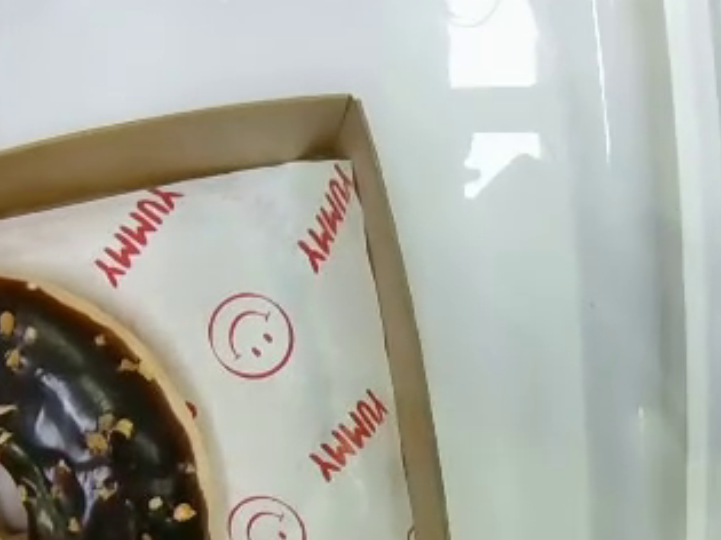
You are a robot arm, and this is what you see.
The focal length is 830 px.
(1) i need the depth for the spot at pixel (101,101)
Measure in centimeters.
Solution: Maybe 16.1 cm.
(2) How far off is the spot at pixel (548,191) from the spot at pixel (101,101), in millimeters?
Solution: approx 90 mm
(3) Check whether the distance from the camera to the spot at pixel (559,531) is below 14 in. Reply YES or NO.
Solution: YES
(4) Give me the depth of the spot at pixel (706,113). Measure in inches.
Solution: Depth: 5.2 in.
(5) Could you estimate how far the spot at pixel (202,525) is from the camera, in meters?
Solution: Looks like 0.153 m.
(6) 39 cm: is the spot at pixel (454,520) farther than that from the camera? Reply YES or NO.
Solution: NO
